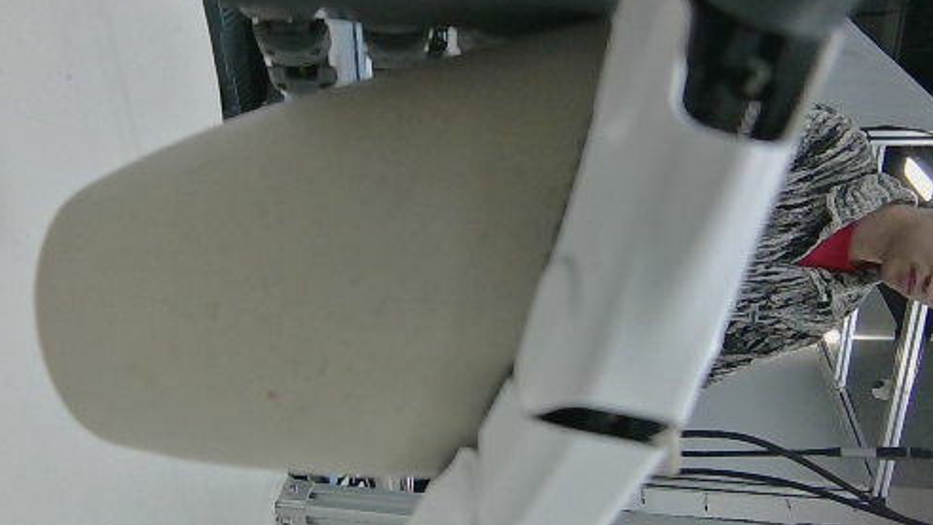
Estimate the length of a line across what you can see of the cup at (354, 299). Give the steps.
Real size ≈ 5.5 cm
Opposite edges: (300, 100), (402, 475)
Size in pixels = √((402 − 300)² + (475 − 100)²) = 389 px
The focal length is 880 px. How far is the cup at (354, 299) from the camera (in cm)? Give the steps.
Distance = focal length × real size ÷ size in pixels = 880 × 5.5 ÷ 389 = 12.4 cm
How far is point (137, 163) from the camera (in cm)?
14.0
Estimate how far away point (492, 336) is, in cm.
10.6
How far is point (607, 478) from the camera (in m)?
0.096
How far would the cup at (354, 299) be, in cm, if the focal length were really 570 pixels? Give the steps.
Distance = focal length × real size ÷ size in pixels = 570 × 5.5 ÷ 389 = 8.1 cm
